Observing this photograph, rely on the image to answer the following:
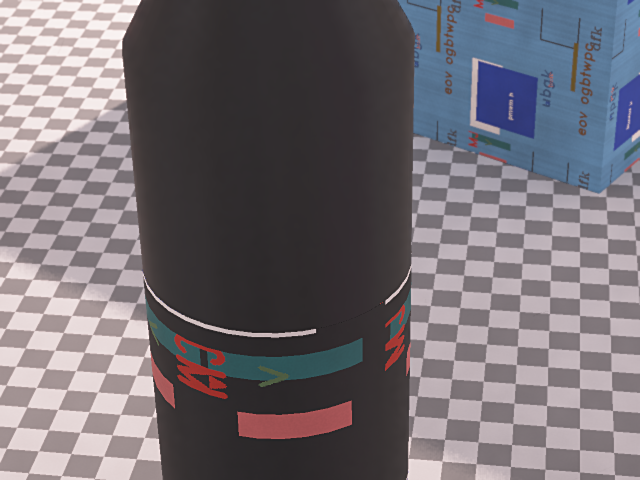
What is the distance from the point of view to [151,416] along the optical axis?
26.55 inches

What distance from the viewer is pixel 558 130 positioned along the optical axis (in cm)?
82.8

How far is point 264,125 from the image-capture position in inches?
16.63

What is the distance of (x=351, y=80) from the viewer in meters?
0.425

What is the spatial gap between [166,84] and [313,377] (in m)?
0.105

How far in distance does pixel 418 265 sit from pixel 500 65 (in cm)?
13.3

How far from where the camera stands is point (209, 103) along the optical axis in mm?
422

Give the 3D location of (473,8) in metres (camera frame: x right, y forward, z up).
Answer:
(0.084, 0.827, 0.126)

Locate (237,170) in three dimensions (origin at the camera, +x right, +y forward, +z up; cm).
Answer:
(-2.3, 43.1, 2.0)

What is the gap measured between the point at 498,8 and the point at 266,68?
0.421 metres

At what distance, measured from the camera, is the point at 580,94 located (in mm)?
809

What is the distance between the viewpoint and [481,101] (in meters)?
0.852

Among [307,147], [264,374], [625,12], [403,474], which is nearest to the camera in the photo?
[307,147]

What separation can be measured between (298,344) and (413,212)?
0.363m

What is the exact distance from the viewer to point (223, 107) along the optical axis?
42.1cm

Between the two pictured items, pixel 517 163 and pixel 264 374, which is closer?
pixel 264 374

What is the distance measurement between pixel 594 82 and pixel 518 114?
55mm

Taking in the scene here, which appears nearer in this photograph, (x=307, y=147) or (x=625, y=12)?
(x=307, y=147)

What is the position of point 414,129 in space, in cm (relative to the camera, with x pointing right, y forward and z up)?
(5.5, 89.2, 6.5)

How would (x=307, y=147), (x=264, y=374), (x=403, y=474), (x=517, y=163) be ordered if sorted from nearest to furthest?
1. (x=307, y=147)
2. (x=264, y=374)
3. (x=403, y=474)
4. (x=517, y=163)

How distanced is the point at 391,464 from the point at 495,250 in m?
0.288

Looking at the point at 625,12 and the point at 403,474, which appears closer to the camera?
the point at 403,474

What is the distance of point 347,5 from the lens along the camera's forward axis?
0.425m
